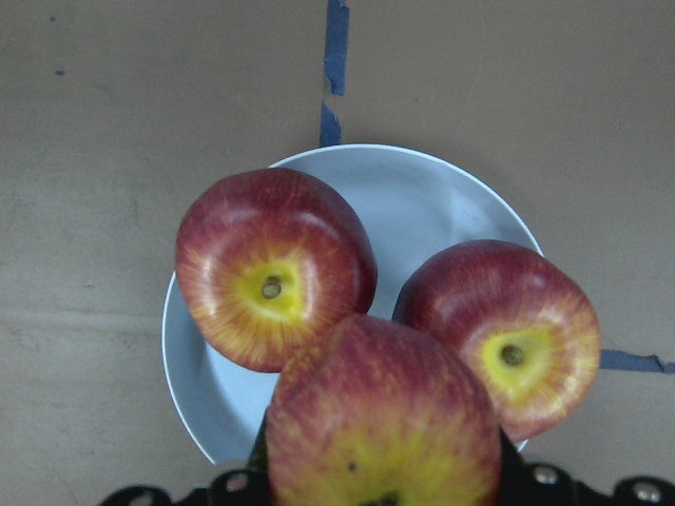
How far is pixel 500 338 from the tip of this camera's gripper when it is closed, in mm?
53

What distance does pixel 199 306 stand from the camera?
0.168 meters

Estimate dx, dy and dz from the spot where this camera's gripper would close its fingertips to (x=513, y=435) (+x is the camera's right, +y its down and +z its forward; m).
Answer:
(0.048, 0.005, 0.011)

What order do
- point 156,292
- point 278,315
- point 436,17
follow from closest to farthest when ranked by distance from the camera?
point 278,315
point 436,17
point 156,292

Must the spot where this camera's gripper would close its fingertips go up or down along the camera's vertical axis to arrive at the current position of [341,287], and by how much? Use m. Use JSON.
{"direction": "up", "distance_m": 0.047}

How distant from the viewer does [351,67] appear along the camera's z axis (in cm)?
22.0

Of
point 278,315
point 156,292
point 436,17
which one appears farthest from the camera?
point 156,292

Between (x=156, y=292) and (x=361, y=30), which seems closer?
(x=361, y=30)

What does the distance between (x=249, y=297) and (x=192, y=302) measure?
0.070 feet

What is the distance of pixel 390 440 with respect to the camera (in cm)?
10.6

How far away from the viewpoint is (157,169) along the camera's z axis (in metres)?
0.229

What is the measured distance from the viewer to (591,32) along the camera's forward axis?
0.216m

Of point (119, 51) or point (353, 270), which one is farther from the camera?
point (119, 51)

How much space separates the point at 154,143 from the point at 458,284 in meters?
0.153

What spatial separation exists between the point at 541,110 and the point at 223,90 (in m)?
0.146

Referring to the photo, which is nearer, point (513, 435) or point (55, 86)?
point (513, 435)

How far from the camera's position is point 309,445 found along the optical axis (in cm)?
10.8

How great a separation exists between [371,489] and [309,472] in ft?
0.046

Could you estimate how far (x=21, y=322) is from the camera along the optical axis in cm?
24.2

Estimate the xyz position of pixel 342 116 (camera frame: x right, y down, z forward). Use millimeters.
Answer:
(-1, -61, 224)

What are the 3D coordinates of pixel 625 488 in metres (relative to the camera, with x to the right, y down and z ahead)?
(0.061, 0.051, 0.104)

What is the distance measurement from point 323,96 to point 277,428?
15.6cm

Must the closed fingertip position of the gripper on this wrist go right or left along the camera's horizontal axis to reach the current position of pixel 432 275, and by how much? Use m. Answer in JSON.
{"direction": "right", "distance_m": 0.022}

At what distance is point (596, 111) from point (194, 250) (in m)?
0.186

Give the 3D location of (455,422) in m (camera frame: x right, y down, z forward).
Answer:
(0.025, 0.039, 0.110)

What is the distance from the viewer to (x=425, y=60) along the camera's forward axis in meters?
0.219

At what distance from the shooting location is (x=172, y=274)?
237 mm
